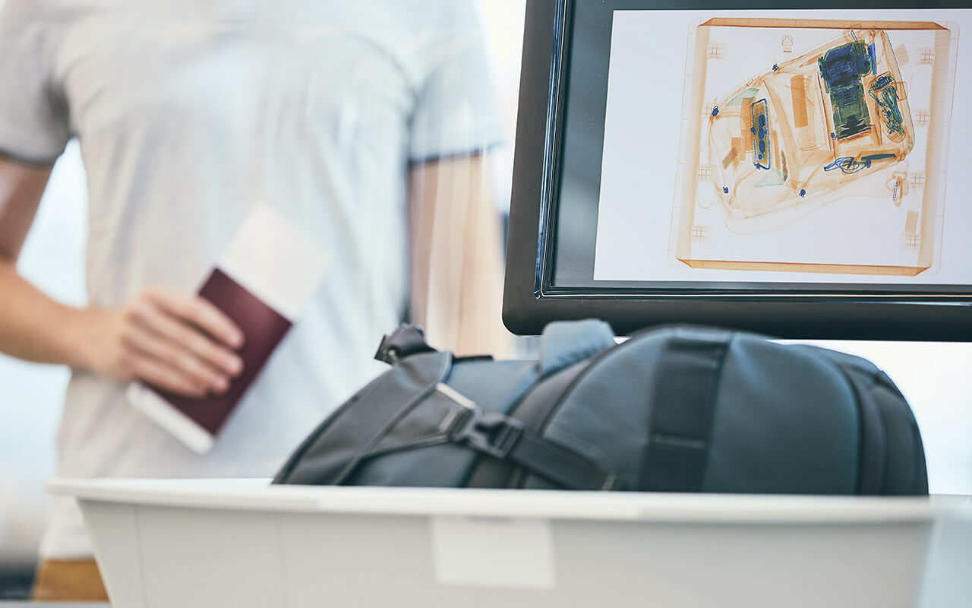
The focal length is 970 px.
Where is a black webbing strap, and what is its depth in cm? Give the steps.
Position in the image: (521, 445)
Edges: (440, 389), (616, 489)
Size in the image = √((616 − 440)² + (489 − 389)²) = 202 px
Physical size ≈ 14.4 cm
Depth = focal length × physical size ÷ size in the image = 970 × 14.4 ÷ 202 = 69.1 cm
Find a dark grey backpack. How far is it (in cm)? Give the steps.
Position in the image: (625, 419)
Edges: (295, 452), (912, 419)
Size in the image = √((912 − 295)² + (452 − 419)²) = 618 px
Physical size ≈ 44.3 cm
Depth = focal length × physical size ÷ size in the image = 970 × 44.3 ÷ 618 = 69.5 cm
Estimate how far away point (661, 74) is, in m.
0.879
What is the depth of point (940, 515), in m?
0.576
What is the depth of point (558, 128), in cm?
89.1
